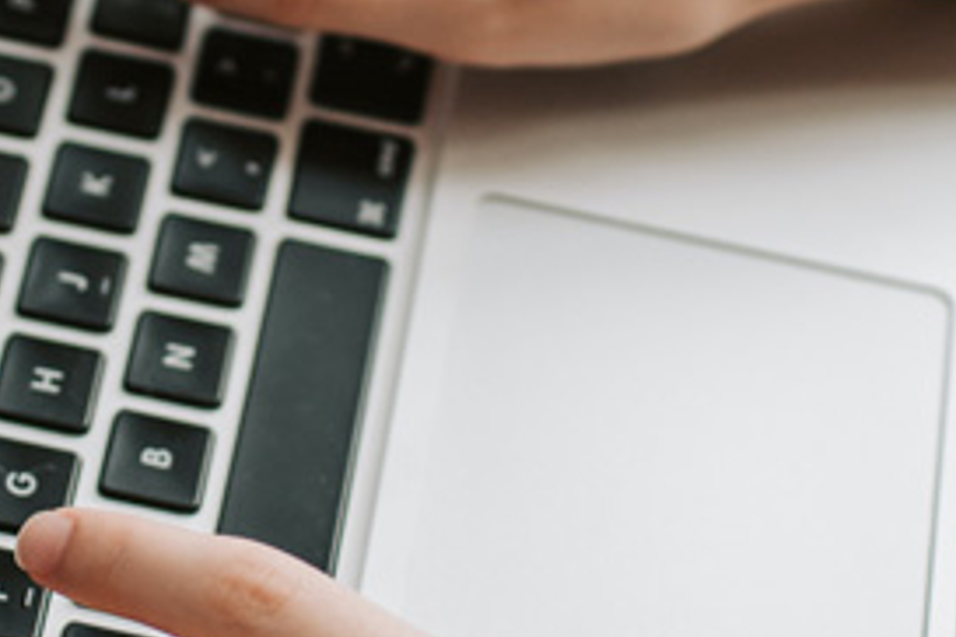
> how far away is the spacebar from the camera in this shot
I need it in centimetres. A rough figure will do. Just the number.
46
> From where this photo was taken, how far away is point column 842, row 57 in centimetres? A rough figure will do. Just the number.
50
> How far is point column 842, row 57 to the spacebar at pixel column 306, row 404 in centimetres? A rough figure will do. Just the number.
14
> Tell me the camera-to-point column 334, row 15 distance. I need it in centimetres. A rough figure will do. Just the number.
48
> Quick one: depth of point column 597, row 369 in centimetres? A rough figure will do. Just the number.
46
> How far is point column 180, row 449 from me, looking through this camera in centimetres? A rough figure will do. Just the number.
45
